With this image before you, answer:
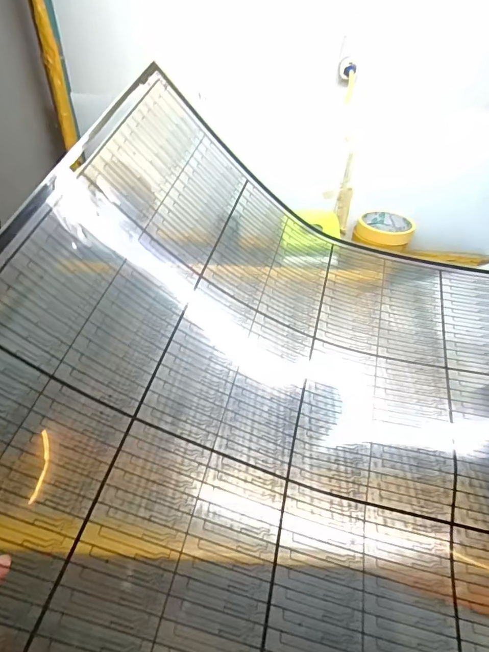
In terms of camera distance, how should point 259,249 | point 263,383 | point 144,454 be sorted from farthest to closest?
point 259,249 → point 263,383 → point 144,454

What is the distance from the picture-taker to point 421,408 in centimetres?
33.4

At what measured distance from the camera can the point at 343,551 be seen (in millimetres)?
275

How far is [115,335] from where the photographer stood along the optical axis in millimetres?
289

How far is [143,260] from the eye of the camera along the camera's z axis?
1.042ft

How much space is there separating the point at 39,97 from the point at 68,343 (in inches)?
26.52

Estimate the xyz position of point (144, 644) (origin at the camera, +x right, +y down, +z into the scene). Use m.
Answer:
(-0.054, 0.172, 0.215)

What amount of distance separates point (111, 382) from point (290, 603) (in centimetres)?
18.2

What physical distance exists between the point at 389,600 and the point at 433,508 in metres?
0.073

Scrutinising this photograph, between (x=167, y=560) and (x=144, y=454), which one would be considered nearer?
(x=167, y=560)

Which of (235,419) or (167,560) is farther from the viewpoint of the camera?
(235,419)

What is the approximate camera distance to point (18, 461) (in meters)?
0.236

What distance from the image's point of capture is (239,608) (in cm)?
23.8

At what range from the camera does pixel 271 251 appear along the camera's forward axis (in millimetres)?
413

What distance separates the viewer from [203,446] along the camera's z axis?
288mm

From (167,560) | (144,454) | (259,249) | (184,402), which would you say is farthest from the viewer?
(259,249)

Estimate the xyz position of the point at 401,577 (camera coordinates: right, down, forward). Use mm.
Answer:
(106, 170, 269)

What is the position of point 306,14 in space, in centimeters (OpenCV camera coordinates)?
(11.1, -56.2, 71.8)

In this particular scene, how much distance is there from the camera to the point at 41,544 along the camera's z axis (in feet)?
0.741

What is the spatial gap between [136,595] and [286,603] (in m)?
0.092

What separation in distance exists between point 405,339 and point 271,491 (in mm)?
203

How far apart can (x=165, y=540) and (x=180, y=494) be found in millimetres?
28

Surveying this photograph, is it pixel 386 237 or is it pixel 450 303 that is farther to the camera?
pixel 386 237
